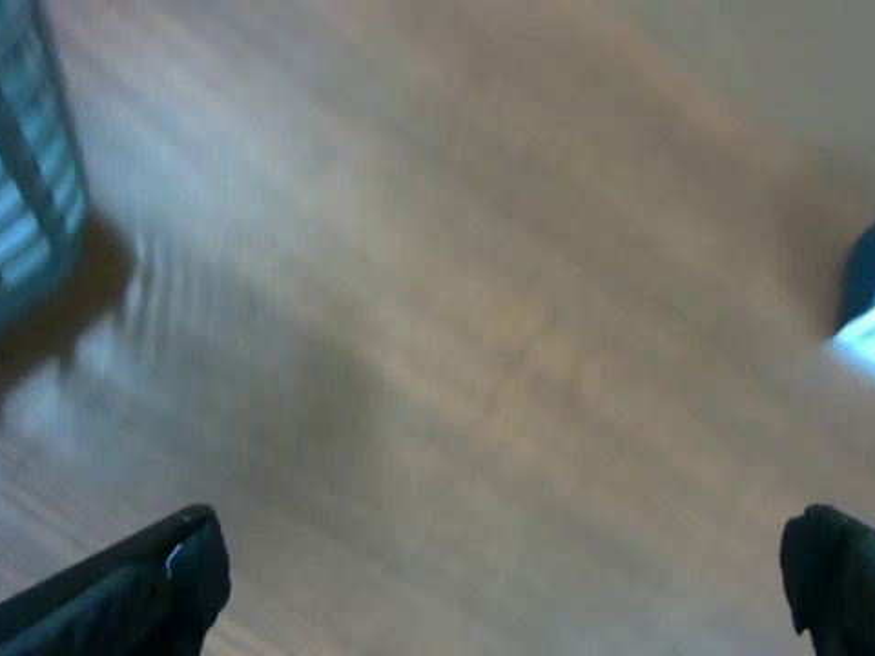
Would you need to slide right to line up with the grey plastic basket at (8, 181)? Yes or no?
No
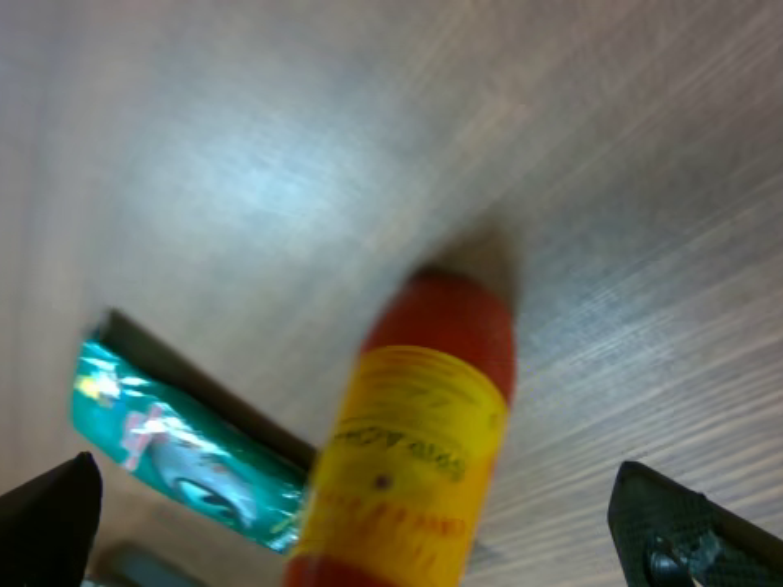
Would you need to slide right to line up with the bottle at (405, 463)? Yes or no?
Yes
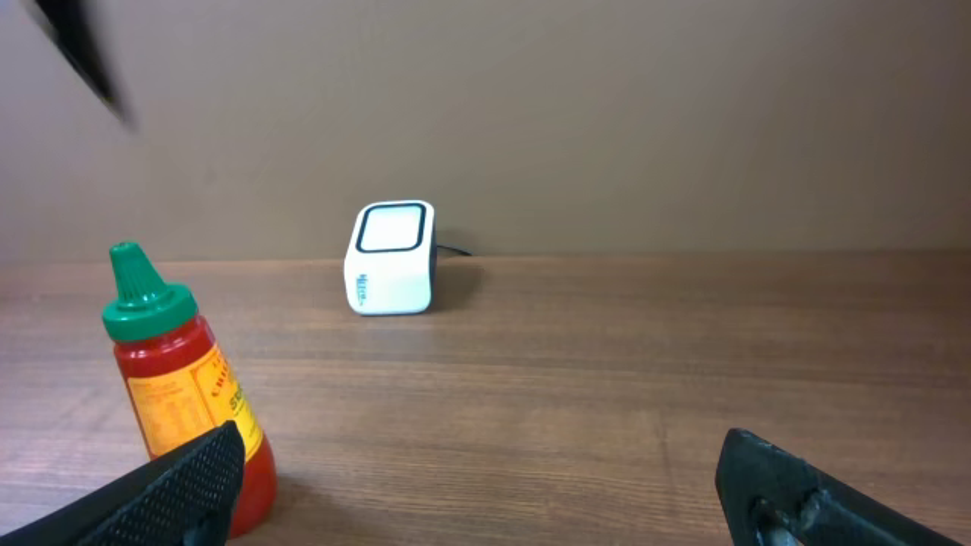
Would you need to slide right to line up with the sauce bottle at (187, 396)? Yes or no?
No
